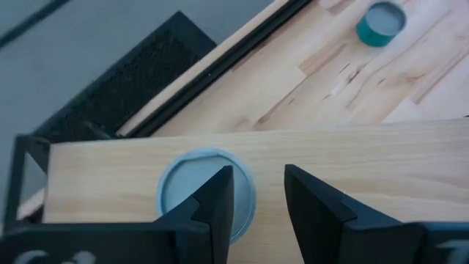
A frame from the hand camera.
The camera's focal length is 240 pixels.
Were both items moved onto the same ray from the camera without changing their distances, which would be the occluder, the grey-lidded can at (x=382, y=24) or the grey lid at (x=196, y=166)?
the grey lid

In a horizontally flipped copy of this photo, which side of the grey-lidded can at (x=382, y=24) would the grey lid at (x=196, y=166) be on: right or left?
right

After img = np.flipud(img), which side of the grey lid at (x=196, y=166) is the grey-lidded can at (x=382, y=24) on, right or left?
right

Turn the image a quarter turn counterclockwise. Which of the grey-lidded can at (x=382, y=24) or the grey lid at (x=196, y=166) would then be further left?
the grey-lidded can

